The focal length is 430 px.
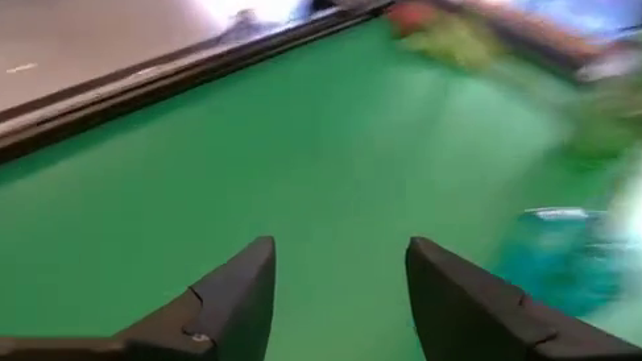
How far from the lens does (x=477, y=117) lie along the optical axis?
0.520 meters

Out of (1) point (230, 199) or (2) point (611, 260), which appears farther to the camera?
(1) point (230, 199)

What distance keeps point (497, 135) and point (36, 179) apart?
46.5 cm

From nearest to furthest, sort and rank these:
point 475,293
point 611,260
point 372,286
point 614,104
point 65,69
point 475,293
point 611,260
point 372,286
point 614,104
point 65,69

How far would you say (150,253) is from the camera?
30.3cm

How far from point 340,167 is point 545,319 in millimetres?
345

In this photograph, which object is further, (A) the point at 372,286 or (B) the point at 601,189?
(B) the point at 601,189

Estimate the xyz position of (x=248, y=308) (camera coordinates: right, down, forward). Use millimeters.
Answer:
(-14, 24, 80)

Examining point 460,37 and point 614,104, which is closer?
point 614,104

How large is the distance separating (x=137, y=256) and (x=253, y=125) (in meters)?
0.183

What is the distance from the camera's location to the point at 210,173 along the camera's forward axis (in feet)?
1.218

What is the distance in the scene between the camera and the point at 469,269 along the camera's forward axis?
0.087m

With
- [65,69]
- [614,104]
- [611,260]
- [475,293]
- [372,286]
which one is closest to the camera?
[475,293]

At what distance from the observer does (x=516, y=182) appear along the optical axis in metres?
0.443

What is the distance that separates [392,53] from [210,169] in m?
0.341

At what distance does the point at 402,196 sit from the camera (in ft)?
1.303

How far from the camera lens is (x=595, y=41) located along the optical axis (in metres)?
0.659

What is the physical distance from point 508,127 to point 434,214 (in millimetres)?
198

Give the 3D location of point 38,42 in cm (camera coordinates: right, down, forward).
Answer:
(-124.7, -61.0, 181.1)

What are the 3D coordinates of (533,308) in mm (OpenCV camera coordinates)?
(34, 21, 71)

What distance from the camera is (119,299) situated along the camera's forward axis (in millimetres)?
273

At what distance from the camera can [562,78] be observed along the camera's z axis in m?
0.633

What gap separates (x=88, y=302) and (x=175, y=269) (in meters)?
0.059
